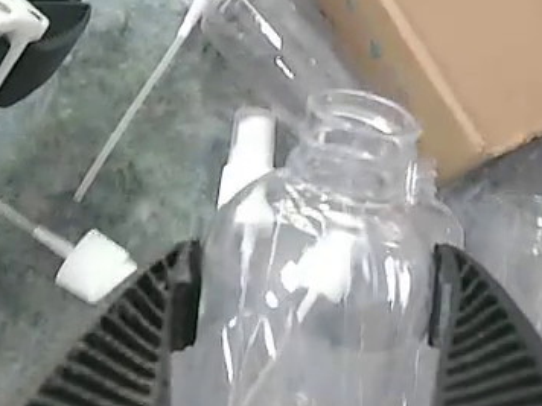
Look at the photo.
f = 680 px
> Estimate depth: point 29,245.
a. 69.0 centimeters b. 101.5 centimeters c. 31.9 centimeters d. 46.9 centimeters
c
> Given 20 centimeters, is point 372,43 nearer the camera than that?
a. No b. Yes
a
> How far does the camera sit from point 507,274?
a. 34.3 centimeters b. 103.4 centimeters c. 59.6 centimeters
a
> For this image, determine the depth of point 34,257.
a. 11.5 centimeters b. 31.8 centimeters c. 52.7 centimeters d. 19.1 centimeters
b
> Can you tell how far point 223,63 is from the camera?
a. 35.3 centimeters b. 19.8 centimeters
a
> Tell me the distance between point 29,245 and point 372,43.
a. 19.0 centimeters b. 10.1 centimeters
a
> How far back from the lens is point 117,57?
a. 34.8 centimeters b. 19.2 centimeters c. 63.1 centimeters
a
